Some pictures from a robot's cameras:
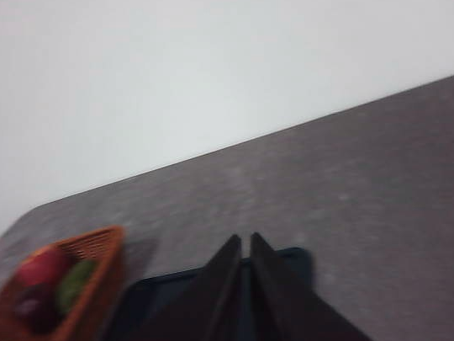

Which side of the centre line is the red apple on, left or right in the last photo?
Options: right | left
left

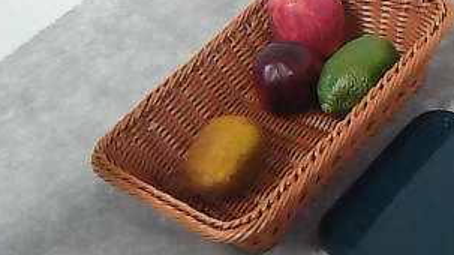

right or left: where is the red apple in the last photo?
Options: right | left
right

